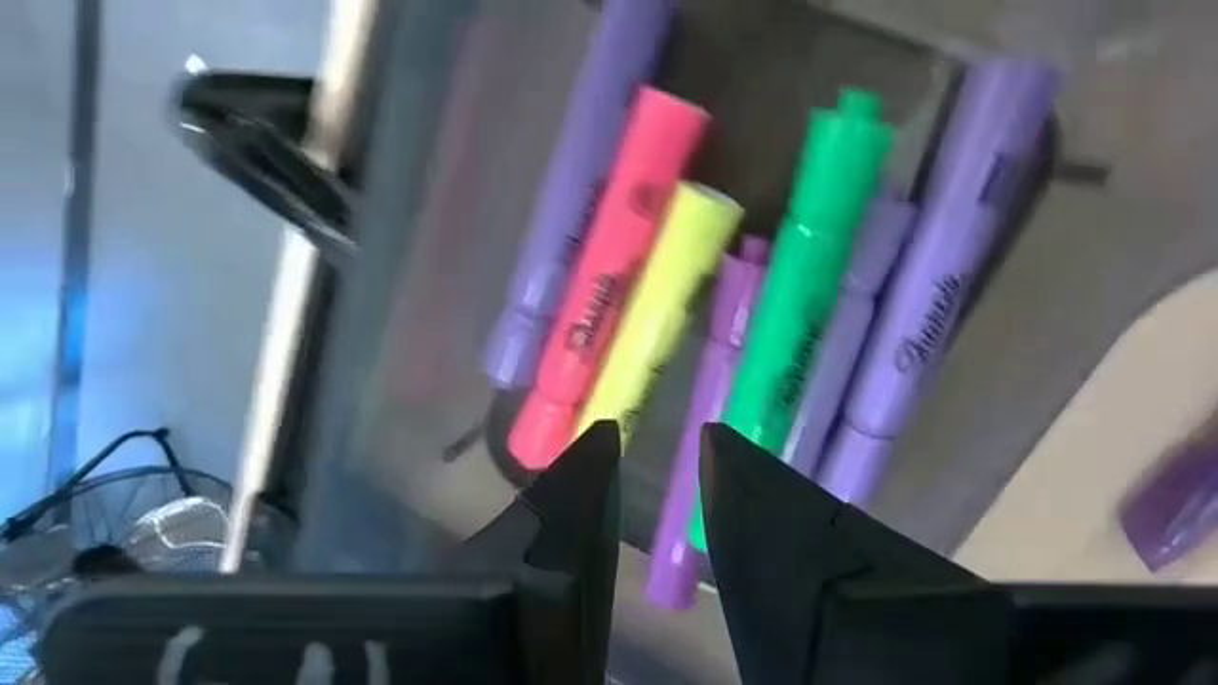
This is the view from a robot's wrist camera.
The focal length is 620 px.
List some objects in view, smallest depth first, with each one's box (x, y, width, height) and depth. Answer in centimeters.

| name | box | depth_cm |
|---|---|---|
| green highlighter | [721, 89, 173, 368] | 13.5 |
| purple marker | [816, 57, 242, 447] | 13.8 |
| purple marker | [782, 196, 133, 282] | 14.5 |
| pink highlighter | [508, 88, 202, 382] | 15.2 |
| purple marker | [1119, 434, 99, 137] | 15.7 |
| yellow highlighter | [575, 183, 169, 264] | 15.7 |
| purple marker | [483, 0, 189, 390] | 15.8 |
| purple marker | [645, 236, 124, 375] | 18.0 |

